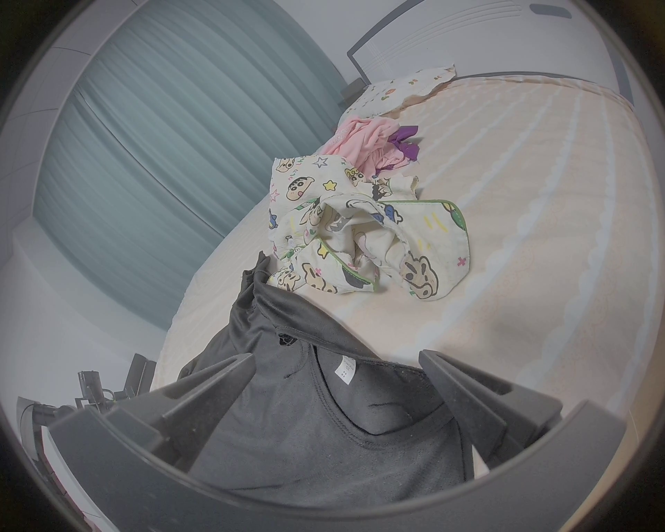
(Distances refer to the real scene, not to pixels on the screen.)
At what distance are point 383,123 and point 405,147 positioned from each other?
0.065m

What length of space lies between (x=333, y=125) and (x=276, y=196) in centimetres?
146.4

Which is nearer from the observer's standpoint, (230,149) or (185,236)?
(230,149)

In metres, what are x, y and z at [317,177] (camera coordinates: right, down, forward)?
(-0.026, -0.153, 0.288)

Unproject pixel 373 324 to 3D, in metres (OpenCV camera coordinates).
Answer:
(0.040, 0.055, 0.164)

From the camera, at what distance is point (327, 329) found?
175 mm

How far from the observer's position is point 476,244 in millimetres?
142

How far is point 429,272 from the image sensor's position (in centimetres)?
13.8

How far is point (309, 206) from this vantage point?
0.251 m

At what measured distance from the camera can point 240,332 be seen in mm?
273

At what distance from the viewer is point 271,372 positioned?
194 millimetres

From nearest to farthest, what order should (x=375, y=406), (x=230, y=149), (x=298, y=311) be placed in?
(x=375, y=406) < (x=298, y=311) < (x=230, y=149)

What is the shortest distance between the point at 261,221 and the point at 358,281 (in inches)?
25.40

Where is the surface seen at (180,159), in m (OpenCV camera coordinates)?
(-1.195, -0.847, 1.014)

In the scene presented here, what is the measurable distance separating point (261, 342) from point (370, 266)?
0.614 feet

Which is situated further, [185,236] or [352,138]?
[185,236]

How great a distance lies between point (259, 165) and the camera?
1.278 meters

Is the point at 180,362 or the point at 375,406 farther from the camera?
the point at 180,362

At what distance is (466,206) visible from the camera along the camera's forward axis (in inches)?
6.73

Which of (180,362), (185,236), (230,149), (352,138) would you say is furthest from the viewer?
(185,236)

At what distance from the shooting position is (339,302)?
205mm

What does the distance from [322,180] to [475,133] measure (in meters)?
0.302

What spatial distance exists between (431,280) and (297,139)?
157.9 cm
